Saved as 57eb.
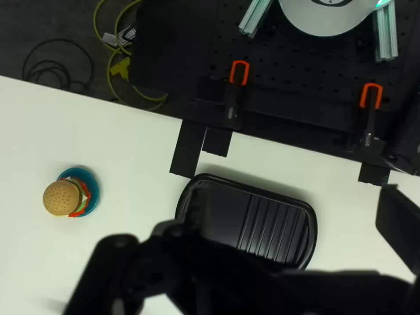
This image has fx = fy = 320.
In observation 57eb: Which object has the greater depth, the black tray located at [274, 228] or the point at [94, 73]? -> the point at [94, 73]
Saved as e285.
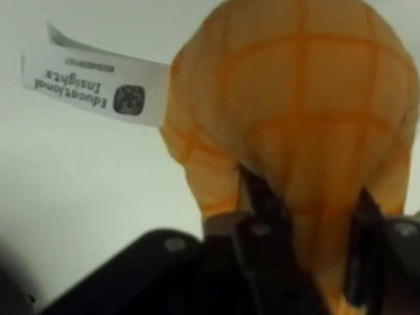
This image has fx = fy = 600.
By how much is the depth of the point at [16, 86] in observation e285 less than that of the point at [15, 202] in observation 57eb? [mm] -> 379mm
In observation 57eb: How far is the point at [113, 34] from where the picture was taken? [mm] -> about 1689mm
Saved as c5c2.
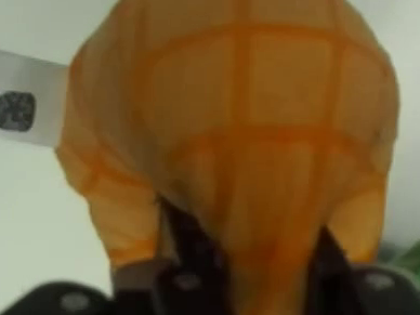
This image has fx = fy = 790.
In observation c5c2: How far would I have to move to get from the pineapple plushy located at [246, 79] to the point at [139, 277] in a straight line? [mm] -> about 45mm
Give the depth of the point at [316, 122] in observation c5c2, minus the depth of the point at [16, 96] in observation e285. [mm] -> -179mm
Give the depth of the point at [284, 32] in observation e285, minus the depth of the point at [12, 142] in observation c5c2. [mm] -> -187mm
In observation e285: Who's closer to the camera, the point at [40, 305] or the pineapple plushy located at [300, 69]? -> the pineapple plushy located at [300, 69]
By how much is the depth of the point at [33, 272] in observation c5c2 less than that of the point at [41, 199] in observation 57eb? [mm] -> 324mm
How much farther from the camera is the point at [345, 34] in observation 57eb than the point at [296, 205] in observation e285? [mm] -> 367mm
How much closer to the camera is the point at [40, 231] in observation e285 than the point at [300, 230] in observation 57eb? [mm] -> 217mm
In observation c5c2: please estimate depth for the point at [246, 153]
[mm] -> about 151mm
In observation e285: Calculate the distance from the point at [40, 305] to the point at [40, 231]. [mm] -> about 54mm
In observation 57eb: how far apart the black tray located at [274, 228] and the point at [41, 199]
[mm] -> about 487mm
